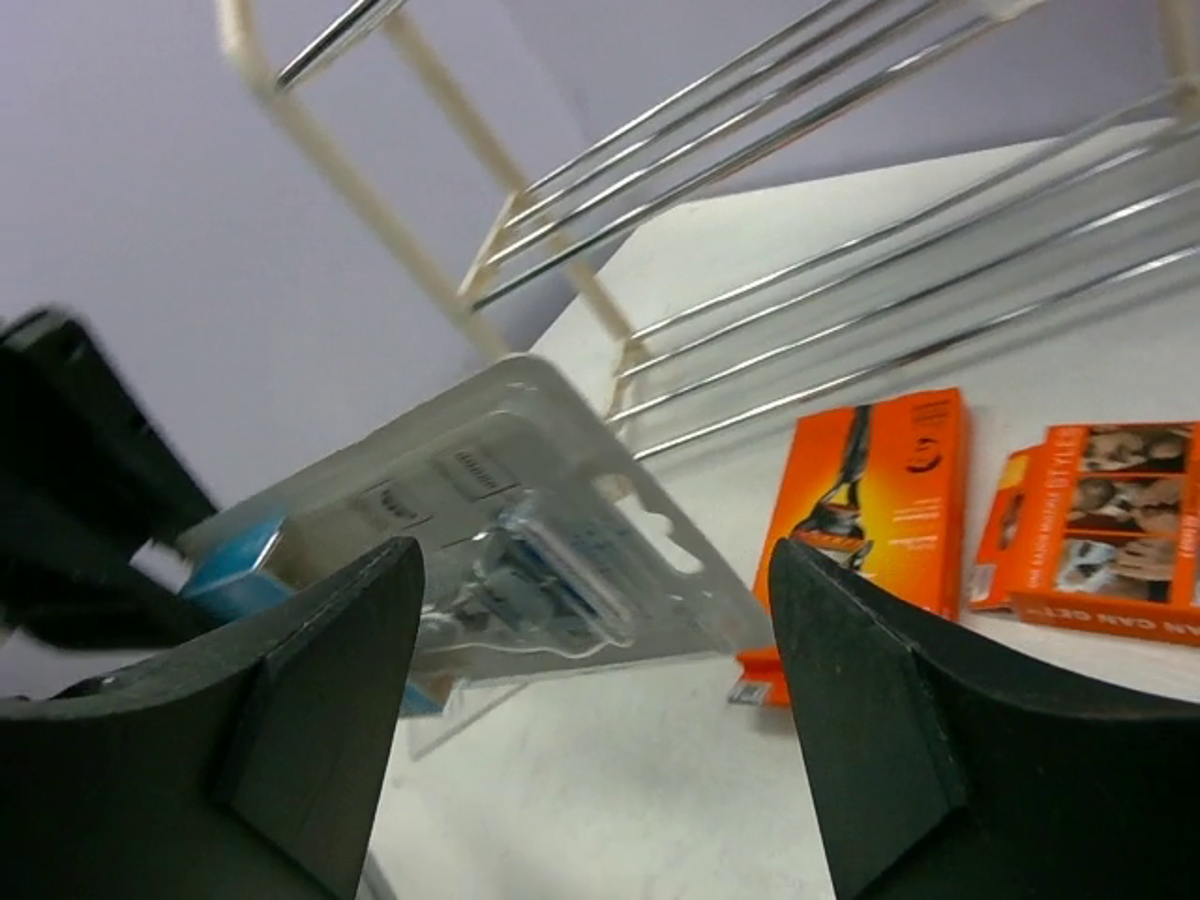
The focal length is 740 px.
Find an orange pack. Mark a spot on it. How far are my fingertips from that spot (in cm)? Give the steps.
Where the fingertips would meet: pixel (581, 540), depth ≈ 14.9 cm
Orange pack: pixel (872, 488), depth ≈ 40.0 cm
Forward = object depth - fingertip depth = 40.0 - 14.9 = 25.1 cm
Right of the fingertips ≈ 15.3 cm
Down from the fingertips ≈ 0.3 cm
Straight-line distance = √(forward² + right² + down²) = √(25.1² + 15.3² + 0.3²) = 29.4 cm
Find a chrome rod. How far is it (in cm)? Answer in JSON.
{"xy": [1189, 252], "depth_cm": 40.9}
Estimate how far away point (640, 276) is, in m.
0.83
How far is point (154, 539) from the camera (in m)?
0.28
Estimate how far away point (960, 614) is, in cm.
34.8
